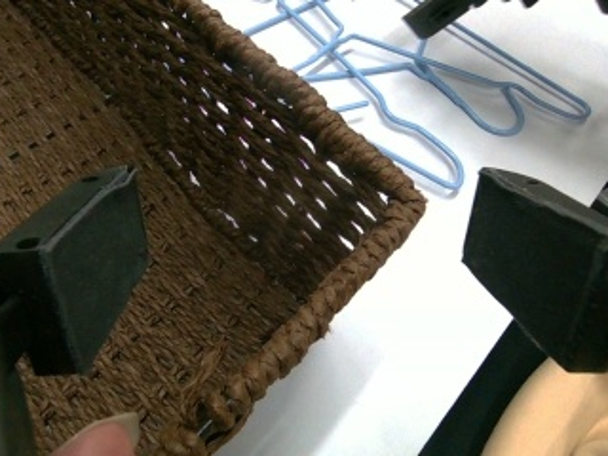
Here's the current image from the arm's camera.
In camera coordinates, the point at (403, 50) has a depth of 35 cm.
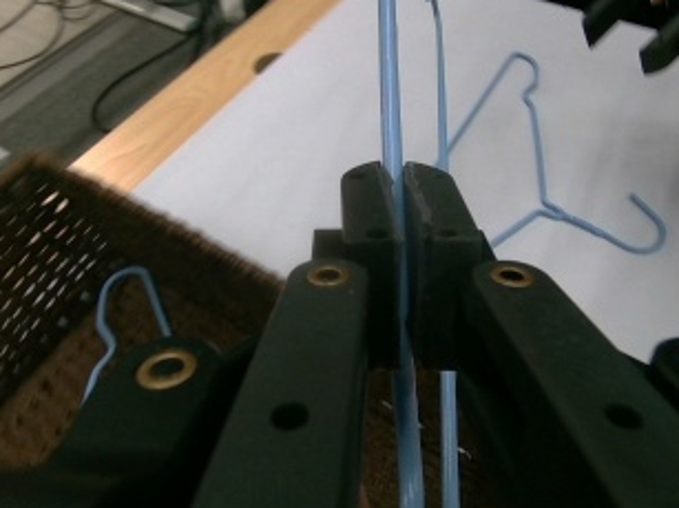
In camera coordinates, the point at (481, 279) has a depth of 8 cm.
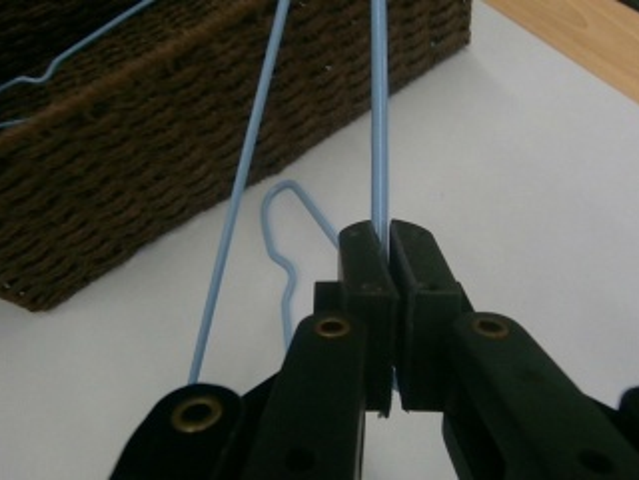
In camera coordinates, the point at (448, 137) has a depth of 30 cm.
